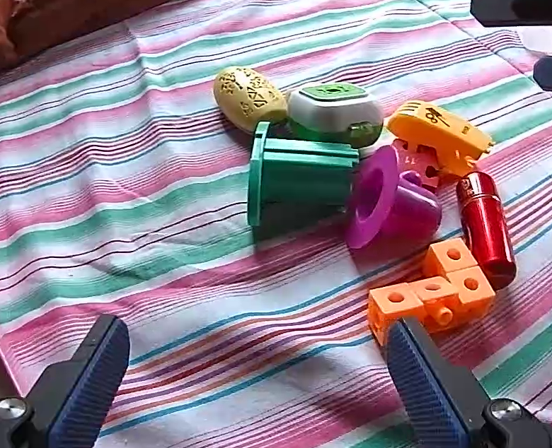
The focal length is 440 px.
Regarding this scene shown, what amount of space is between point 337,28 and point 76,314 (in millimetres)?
357

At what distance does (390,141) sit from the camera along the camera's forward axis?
0.966 feet

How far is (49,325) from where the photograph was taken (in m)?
0.20

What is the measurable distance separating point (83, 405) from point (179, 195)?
19.0 centimetres

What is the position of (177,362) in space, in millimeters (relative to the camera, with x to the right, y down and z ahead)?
(-45, 65, 194)

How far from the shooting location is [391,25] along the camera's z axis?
1.321ft

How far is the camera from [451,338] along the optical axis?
199 millimetres

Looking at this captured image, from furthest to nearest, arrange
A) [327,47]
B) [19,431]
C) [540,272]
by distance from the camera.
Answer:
[327,47] → [540,272] → [19,431]

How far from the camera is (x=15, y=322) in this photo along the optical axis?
0.21m

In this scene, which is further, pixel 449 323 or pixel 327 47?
pixel 327 47

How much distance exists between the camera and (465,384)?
0.08 meters

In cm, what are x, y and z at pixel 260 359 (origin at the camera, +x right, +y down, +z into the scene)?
(-0.7, 6.2, 19.4)

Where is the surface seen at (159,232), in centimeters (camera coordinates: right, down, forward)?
(-6.7, 0.5, 24.7)

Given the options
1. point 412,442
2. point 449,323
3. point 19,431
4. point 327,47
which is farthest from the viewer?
point 327,47

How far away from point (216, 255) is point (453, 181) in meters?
0.16

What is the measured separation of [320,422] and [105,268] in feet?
0.46

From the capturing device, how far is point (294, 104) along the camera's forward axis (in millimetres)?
269

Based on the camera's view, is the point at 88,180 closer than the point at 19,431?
No

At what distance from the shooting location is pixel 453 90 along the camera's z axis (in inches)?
13.23

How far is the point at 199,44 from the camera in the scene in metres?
0.38

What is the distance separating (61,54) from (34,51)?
3.2cm

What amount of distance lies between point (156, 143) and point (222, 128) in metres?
0.05
